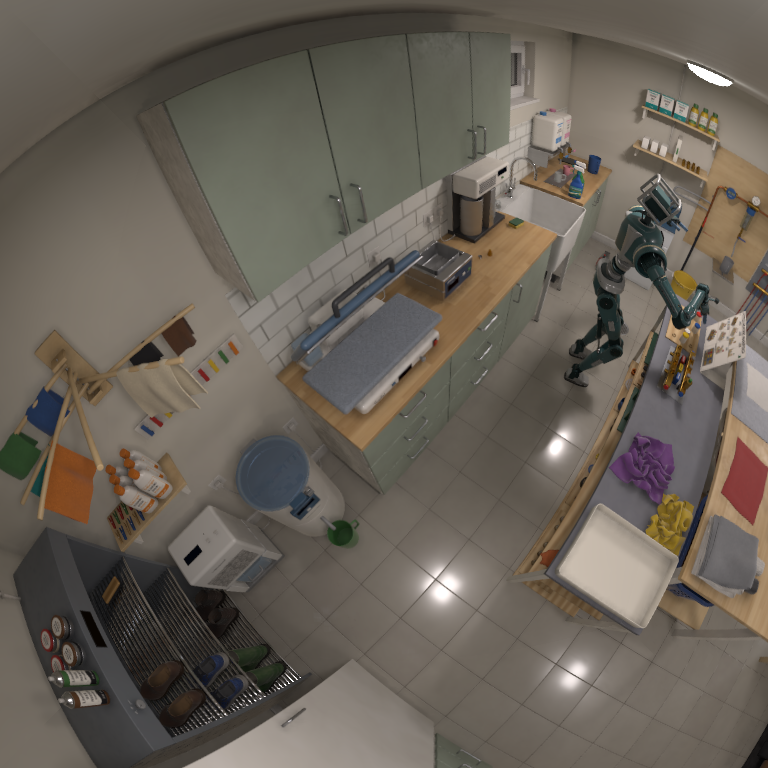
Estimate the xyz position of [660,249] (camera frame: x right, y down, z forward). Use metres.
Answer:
(1.293, -0.629, 1.208)

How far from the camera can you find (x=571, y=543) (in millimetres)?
1076

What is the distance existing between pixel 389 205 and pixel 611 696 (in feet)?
9.030

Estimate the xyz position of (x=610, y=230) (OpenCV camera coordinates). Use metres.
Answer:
(2.445, -1.657, 3.011)

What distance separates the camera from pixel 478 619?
1.604 metres

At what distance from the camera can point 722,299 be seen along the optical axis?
2395 mm

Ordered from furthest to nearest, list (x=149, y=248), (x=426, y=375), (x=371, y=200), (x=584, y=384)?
(x=584, y=384), (x=426, y=375), (x=371, y=200), (x=149, y=248)

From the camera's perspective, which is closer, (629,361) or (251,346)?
(251,346)

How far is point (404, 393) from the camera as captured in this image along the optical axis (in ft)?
4.719

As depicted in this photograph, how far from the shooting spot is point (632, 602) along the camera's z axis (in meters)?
0.898

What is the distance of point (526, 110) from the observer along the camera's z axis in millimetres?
1889

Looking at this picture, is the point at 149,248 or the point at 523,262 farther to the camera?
the point at 523,262

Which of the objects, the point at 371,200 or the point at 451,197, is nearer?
the point at 371,200

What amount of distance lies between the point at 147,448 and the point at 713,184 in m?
4.419

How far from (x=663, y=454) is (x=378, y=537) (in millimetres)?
1587

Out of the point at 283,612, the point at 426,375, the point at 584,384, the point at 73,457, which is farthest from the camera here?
the point at 584,384

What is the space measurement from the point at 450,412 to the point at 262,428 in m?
1.090

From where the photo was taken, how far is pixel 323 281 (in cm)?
149.0

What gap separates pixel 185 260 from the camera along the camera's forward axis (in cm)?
95.3

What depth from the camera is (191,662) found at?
1110mm

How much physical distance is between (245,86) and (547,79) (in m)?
2.715

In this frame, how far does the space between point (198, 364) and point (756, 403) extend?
265.6 cm

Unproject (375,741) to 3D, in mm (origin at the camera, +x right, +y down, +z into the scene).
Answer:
(-31, 1289, 802)
